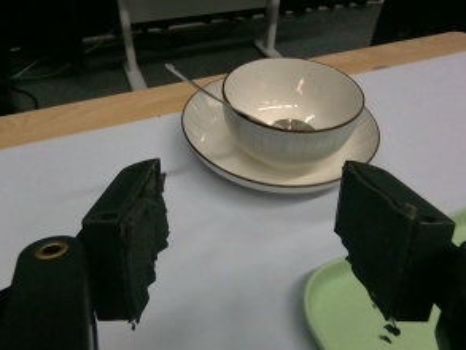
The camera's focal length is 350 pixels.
The estimated width of the bowl is 10.9 cm.
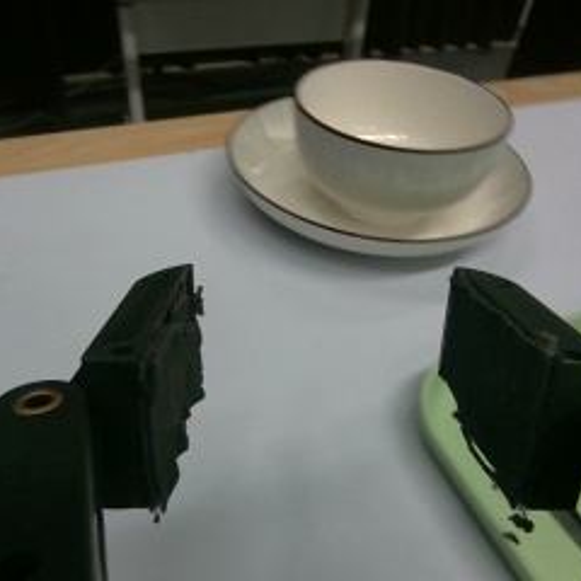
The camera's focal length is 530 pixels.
The estimated width of the white bowl is 9.9 cm.
